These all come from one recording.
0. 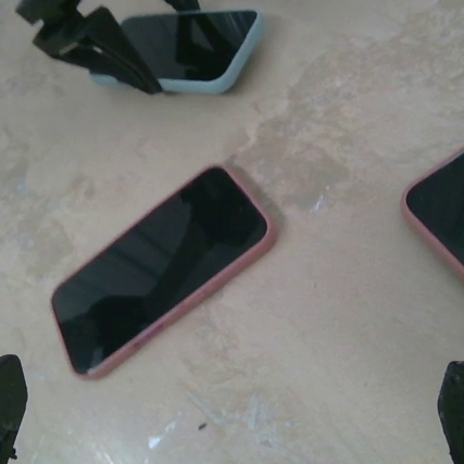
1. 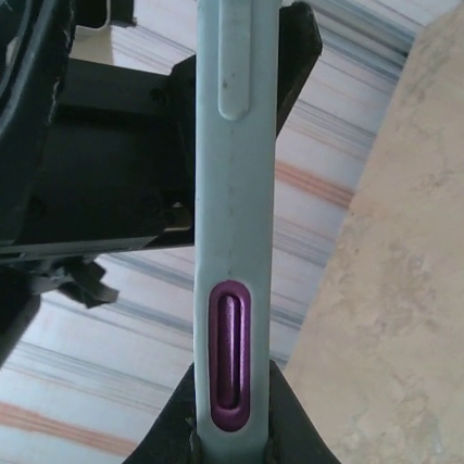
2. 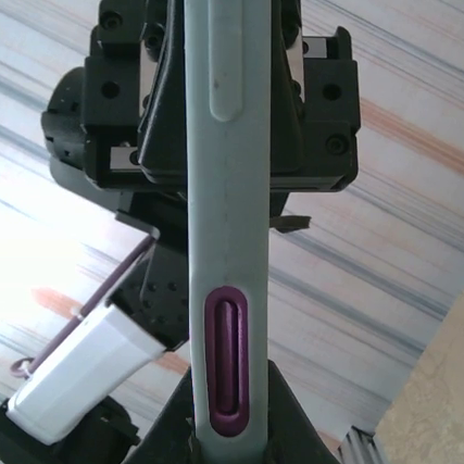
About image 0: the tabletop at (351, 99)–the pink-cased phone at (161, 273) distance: 0.16 metres
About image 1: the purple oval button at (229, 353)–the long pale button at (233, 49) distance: 0.04 metres
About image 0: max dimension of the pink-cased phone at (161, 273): 0.15 metres
